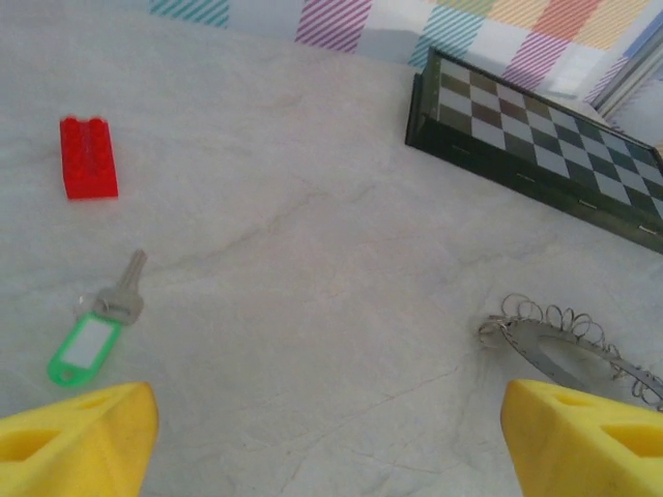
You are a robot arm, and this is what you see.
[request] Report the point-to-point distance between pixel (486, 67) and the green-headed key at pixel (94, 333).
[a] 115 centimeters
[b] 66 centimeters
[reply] [b] 66 centimeters
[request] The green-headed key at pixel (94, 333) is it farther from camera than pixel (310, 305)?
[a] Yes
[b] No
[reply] [b] No
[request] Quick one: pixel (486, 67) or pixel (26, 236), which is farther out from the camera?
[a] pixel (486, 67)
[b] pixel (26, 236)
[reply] [a] pixel (486, 67)
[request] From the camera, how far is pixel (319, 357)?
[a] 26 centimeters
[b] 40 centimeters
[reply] [a] 26 centimeters
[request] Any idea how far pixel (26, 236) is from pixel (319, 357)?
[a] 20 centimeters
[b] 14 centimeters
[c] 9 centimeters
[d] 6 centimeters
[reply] [a] 20 centimeters
